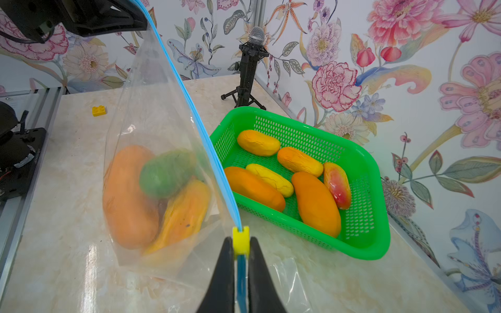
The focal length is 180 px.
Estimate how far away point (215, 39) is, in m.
0.733
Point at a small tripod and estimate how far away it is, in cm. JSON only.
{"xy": [254, 52], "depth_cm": 49.0}
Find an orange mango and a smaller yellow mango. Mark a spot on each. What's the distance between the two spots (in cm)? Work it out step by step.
Orange mango: pixel (336, 183), depth ~ 40.7 cm
Smaller yellow mango: pixel (272, 178), depth ~ 40.1 cm
Difference across the image ~ 15.1 cm
Depth difference = 40.7 - 40.1 = 0.6 cm
Straight-line distance = sqrt(difference across the image**2 + depth difference**2) = sqrt(15.1**2 + 0.6**2) = 15.1 cm
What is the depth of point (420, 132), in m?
0.361
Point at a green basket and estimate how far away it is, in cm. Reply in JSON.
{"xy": [362, 240], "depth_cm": 31.7}
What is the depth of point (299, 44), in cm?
57.8
